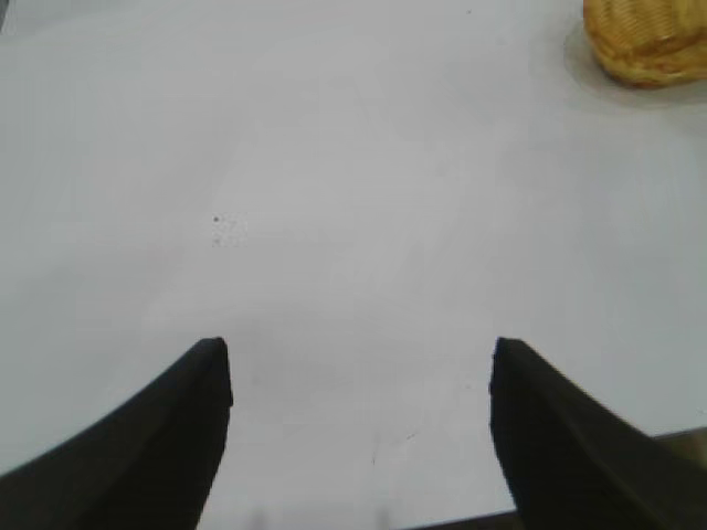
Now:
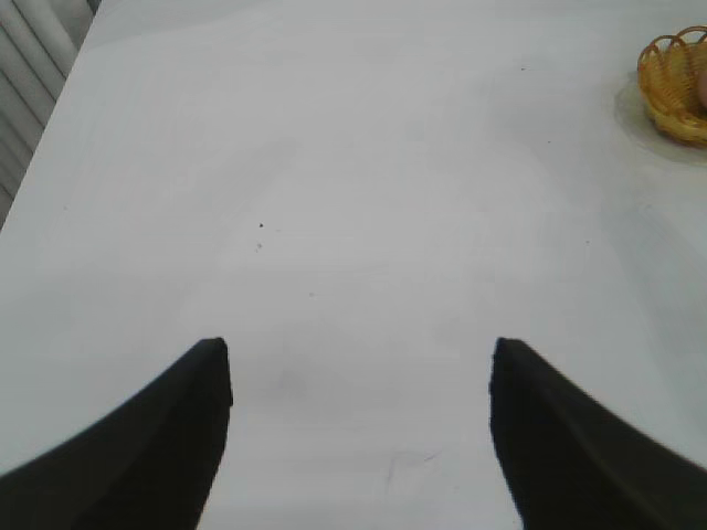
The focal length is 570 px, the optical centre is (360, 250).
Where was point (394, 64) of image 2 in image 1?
[336, 29]
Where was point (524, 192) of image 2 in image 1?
[480, 153]
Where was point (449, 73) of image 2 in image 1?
[393, 34]
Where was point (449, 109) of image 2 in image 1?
[397, 73]
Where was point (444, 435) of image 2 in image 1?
[425, 409]
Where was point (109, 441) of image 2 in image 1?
on the gripper
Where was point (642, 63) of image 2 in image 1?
[587, 6]
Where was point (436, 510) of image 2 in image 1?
[424, 484]
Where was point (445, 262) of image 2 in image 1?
[409, 233]
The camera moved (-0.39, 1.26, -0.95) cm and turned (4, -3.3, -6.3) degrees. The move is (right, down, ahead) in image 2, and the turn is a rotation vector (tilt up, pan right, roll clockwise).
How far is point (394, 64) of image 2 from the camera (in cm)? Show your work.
Match in image 1: (336, 29)
Lens distortion: small
Without the rotation = (336, 29) rotated by (-4, 3.3, 6.3) degrees = (391, 74)
Parallax in y = 74 - 64 = 10 px
Pixels from centre = 74 - 250 = -176 px
Depth = (focal length · move down - pixels from centre · move ahead) / parallax = (570 · 1.26 - (-176) · (-0.95)) / 10 = (718.2 - 167.2) / 10 = 551 / 10 = 55.1 cm
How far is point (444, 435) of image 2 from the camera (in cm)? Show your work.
Match in image 1: (425, 409)
Lens distortion: small
Without the rotation = (425, 409) rotated by (-4, 3.3, 6.3) degrees = (440, 462)
Parallax in y = 462 - 435 = 27 px
Pixels from centre = 462 - 250 = 212 px
Depth = (focal length · move down - pixels from centre · move ahead) / parallax = (570 · 1.26 - 212 · (-0.95)) / 27 = (718.2 - (-201.4)) / 27 = 919.6 / 27 = 34.1 cm
